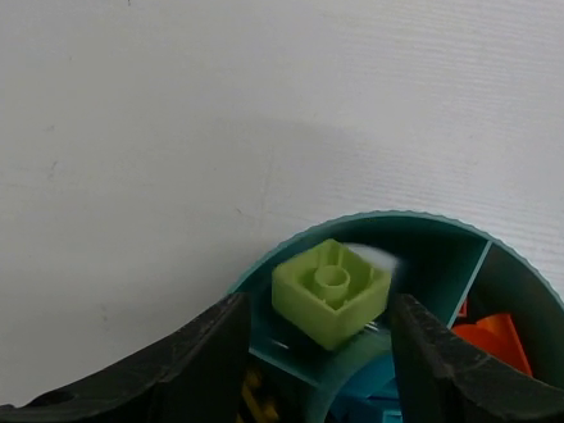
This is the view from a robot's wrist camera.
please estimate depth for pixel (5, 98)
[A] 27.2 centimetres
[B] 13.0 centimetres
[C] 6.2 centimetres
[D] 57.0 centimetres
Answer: A
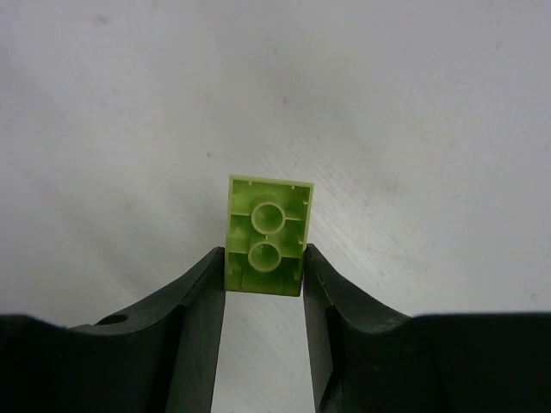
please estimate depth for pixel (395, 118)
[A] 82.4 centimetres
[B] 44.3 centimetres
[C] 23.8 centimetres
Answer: C
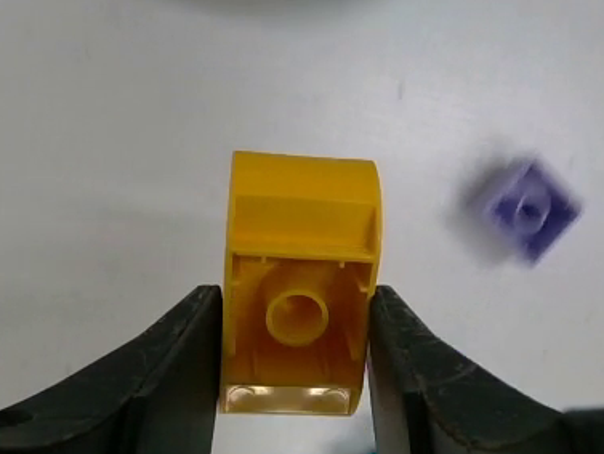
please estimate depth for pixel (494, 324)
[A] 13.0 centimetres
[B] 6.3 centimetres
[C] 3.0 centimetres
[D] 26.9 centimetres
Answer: D
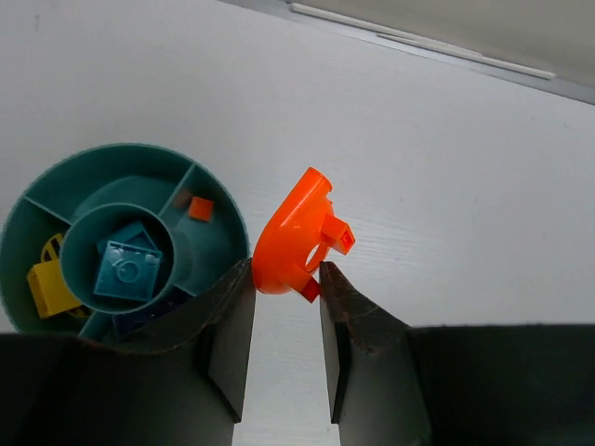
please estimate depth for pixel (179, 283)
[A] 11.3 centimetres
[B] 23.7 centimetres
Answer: B
